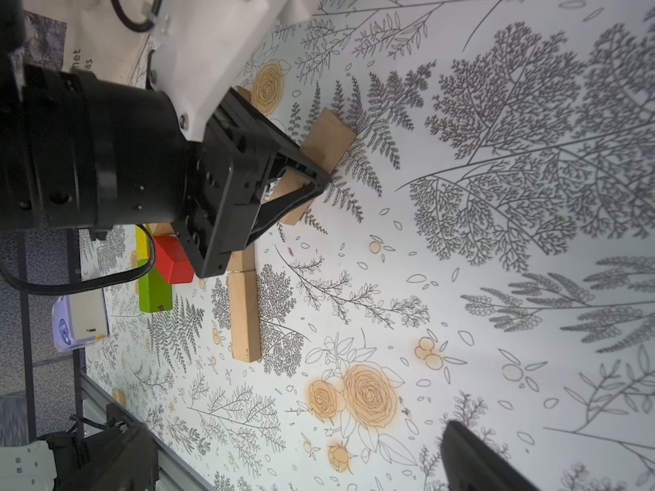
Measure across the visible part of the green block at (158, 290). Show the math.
Actual span ~ 3.8 cm
Opposite edges: (139, 291), (171, 290)
Span in pixels = sqrt((171 - 139)**2 + (291 - 290)**2) = 32 px
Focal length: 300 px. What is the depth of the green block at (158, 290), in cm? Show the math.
Distance = focal length * actual span / span in pixels = 300 * 3.8 / 32 = 35.6 cm
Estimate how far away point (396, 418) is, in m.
0.188
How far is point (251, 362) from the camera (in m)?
0.282
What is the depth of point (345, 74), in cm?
19.9
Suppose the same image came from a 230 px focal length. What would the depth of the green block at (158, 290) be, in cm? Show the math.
Distance = focal length * actual span / span in pixels = 230 * 3.8 / 32 = 27.3 cm
